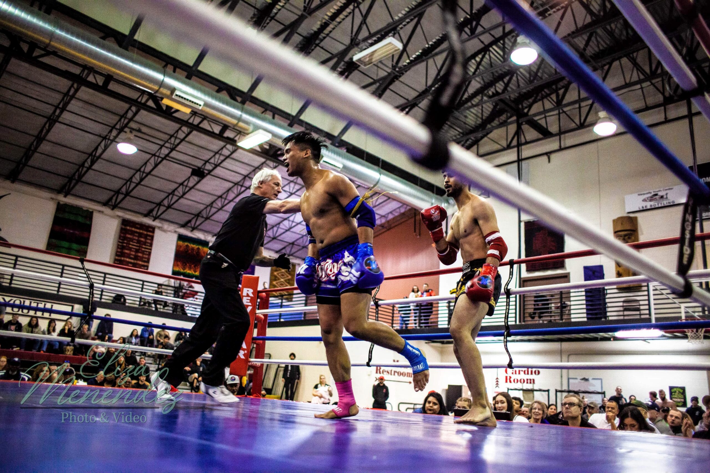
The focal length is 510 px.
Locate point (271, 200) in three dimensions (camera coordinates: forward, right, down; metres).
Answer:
(2.84, -0.47, -0.20)

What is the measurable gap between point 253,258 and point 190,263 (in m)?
14.9

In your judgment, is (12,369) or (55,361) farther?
(12,369)

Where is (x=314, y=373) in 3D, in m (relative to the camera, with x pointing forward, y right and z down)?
(13.52, -1.07, 3.63)

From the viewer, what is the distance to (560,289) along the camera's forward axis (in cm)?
250

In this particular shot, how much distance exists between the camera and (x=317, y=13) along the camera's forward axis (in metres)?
9.59

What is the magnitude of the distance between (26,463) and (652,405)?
772 cm

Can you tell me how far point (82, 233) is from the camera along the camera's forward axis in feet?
48.1

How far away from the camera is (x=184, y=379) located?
2.87m

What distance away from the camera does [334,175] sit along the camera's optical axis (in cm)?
233

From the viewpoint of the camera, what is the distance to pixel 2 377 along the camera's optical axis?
5.31 meters

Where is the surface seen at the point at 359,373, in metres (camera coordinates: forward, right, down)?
(12.45, 0.12, 3.34)

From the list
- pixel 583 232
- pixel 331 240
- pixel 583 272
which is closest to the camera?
pixel 583 232

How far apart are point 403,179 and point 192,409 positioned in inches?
437

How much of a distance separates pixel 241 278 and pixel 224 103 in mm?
6064

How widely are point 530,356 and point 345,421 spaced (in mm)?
10725

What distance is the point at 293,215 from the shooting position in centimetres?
1678

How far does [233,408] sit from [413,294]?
36.2 feet

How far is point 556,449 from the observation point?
146 cm

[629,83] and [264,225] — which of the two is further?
[629,83]

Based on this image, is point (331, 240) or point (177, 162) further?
point (177, 162)

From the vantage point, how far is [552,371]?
37.4ft

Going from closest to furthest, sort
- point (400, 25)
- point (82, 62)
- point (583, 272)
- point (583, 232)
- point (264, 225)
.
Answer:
point (583, 232)
point (264, 225)
point (82, 62)
point (400, 25)
point (583, 272)
